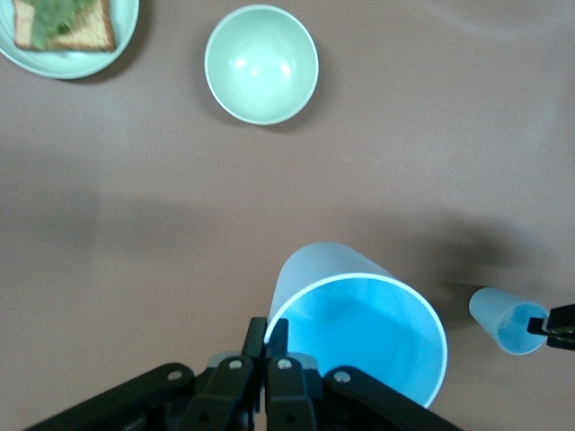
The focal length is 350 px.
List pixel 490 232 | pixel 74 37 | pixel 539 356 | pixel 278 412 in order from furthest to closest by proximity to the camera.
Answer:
pixel 539 356
pixel 490 232
pixel 74 37
pixel 278 412

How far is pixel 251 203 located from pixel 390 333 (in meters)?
0.34

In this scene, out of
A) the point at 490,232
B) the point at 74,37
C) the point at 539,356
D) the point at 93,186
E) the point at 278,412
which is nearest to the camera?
the point at 278,412

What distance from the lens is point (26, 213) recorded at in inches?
18.94

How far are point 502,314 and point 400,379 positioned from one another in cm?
38.9

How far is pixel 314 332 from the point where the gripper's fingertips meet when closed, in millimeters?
61

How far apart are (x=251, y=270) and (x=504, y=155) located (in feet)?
1.34

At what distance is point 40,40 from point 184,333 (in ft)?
1.40

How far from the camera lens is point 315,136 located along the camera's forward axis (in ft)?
1.59

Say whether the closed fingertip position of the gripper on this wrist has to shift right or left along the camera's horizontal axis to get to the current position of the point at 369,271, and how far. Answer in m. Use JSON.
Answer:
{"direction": "right", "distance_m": 0.042}

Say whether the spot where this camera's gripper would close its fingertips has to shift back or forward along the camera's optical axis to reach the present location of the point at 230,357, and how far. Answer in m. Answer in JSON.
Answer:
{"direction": "back", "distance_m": 0.043}

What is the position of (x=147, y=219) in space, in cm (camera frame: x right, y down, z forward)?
(-20.2, 0.0, 49.3)

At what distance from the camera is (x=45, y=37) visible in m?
0.41

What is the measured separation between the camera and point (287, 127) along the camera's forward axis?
481mm

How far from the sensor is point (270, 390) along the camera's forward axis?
10.0 cm

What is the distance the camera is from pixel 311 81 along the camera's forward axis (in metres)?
0.42

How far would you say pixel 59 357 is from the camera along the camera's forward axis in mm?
522

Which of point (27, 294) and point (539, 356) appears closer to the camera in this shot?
point (27, 294)

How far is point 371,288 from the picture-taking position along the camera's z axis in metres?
0.21

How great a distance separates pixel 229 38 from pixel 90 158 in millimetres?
248

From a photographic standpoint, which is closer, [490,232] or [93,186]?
[93,186]

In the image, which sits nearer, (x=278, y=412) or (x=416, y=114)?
(x=278, y=412)

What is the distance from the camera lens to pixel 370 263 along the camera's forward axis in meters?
0.17

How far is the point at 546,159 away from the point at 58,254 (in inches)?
28.57

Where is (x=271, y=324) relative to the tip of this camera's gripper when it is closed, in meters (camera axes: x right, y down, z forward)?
(0.003, -0.020, -0.025)

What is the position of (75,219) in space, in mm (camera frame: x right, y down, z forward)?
(-303, 0, 487)

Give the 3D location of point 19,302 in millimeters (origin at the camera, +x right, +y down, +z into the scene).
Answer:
(-395, 121, 503)
